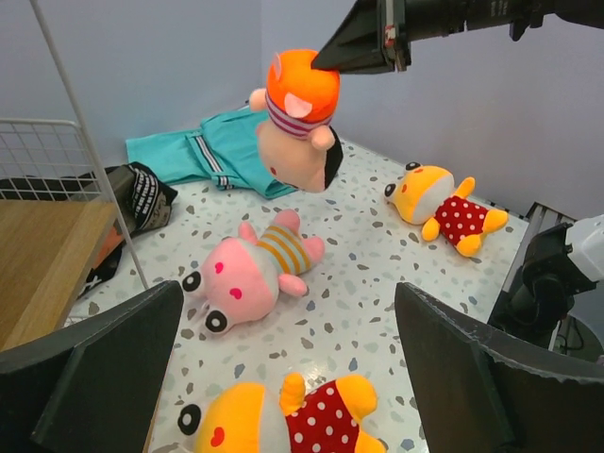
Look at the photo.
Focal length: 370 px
**Question:** Do you know how wide the striped outfit at pixel x=279, y=241 is? I need it in centimeters.
**Answer:** Around 8.5 cm.

**Question:** How far from the red polka-dot outfit at pixel x=324, y=427 is the toy at pixel x=427, y=198? I need it in centimeters.
**Answer:** Around 41.4 cm.

**Question:** Which object has the greater depth, the red polka-dot outfit at pixel x=324, y=427 or the toy at pixel x=427, y=198?
**Answer:** The toy.

